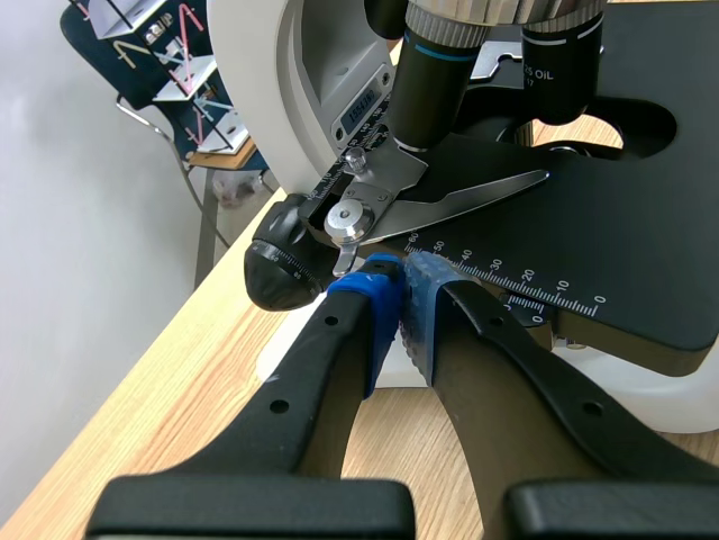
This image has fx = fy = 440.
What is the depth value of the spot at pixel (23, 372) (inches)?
Approximately 38.2 in.
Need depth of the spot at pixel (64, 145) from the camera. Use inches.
Approximately 42.6 in.
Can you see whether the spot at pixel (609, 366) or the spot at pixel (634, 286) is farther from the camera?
The spot at pixel (609, 366).
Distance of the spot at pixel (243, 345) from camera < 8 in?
No.
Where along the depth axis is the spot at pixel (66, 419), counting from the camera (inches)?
Approximately 39.4 in.
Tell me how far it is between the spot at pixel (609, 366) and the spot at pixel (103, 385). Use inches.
Approximately 46.4 in.
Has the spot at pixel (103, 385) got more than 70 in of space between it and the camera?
No.
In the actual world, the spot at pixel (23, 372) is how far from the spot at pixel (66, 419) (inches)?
Approximately 5.5 in.
